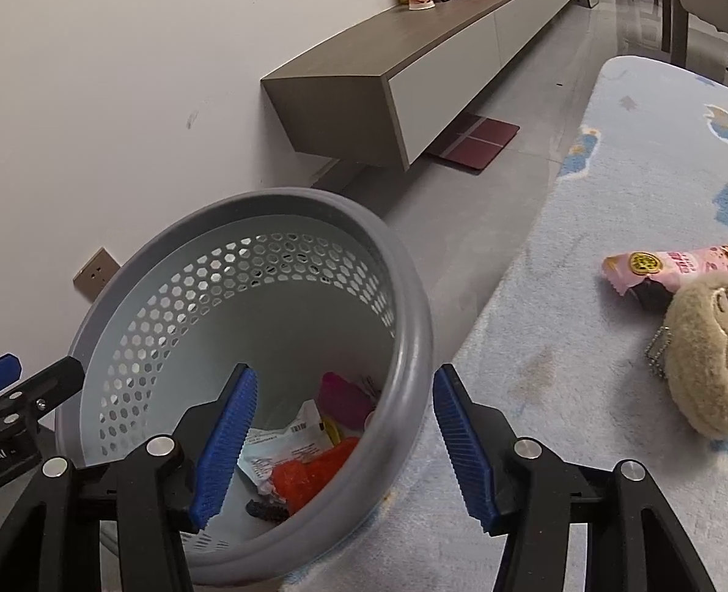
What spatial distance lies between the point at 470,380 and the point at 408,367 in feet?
0.107

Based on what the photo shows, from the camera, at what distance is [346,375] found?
1.266 ft

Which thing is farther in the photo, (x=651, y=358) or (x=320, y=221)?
(x=320, y=221)

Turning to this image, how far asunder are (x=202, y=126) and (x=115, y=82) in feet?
0.678

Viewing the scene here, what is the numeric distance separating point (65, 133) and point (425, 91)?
65.7cm

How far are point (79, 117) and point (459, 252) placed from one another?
0.784m

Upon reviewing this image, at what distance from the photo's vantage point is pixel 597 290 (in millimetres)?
172

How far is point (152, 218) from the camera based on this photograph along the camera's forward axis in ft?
2.064

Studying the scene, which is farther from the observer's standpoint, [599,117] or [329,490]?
[599,117]

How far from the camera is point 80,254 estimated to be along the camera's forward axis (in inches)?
20.99

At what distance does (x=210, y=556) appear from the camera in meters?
0.122

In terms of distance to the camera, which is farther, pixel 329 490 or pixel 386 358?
pixel 386 358

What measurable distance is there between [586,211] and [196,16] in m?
0.726

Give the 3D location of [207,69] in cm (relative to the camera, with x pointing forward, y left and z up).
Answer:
(58.6, 29.8, 43.9)

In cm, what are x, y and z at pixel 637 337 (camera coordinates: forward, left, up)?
(15.1, -13.7, -2.2)

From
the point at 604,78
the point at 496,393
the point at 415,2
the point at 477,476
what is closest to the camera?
the point at 477,476

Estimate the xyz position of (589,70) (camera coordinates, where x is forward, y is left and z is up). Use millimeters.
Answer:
(1168, -975, 945)

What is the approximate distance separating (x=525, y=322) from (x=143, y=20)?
73.3 cm

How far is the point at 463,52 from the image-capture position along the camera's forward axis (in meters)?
0.685

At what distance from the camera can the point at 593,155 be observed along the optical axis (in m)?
0.230

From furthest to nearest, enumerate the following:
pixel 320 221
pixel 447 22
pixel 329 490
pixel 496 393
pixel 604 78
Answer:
pixel 447 22, pixel 604 78, pixel 320 221, pixel 496 393, pixel 329 490

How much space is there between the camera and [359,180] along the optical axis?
1.010 m

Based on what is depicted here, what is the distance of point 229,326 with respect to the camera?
0.346 meters
